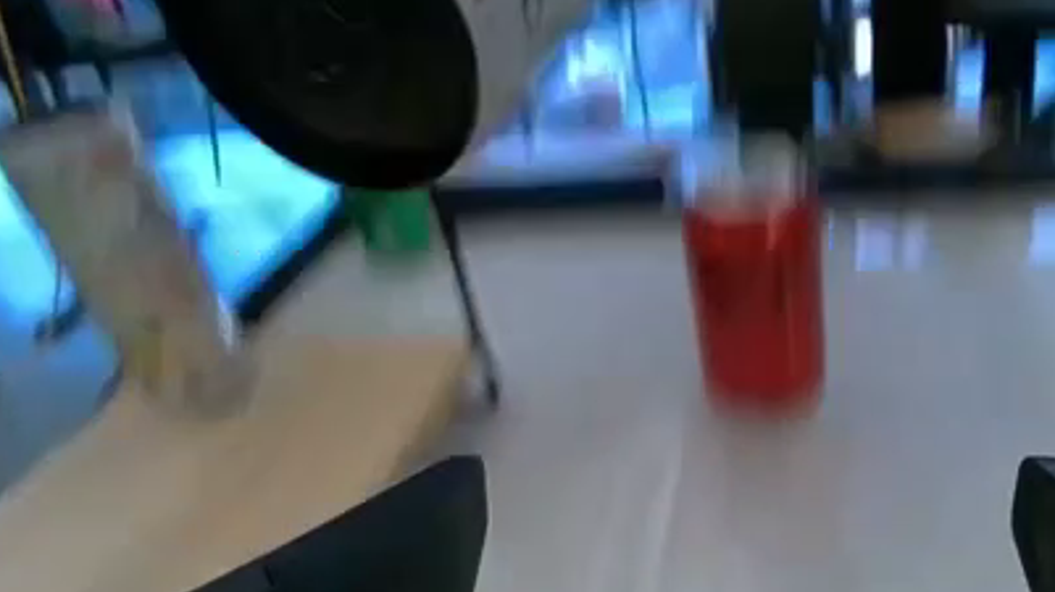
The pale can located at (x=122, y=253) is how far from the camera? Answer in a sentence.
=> I'd say 37.7 cm.
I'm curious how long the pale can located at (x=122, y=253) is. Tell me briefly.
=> 15.2 cm or so.
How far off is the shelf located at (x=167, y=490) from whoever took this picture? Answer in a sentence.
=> Its depth is about 38.6 cm.
